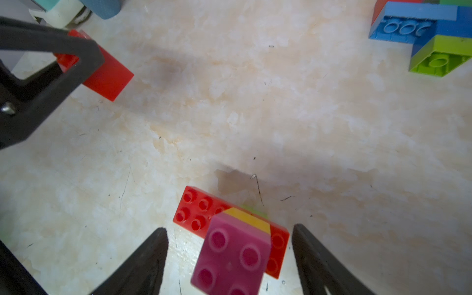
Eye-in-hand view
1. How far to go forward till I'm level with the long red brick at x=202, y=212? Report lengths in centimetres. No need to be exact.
About 4 centimetres, forward only.
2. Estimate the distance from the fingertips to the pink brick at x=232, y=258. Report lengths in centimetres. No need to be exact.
About 2 centimetres straight-line.
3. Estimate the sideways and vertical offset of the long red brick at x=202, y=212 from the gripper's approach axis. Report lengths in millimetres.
Go 25 millimetres to the left and 28 millimetres down.
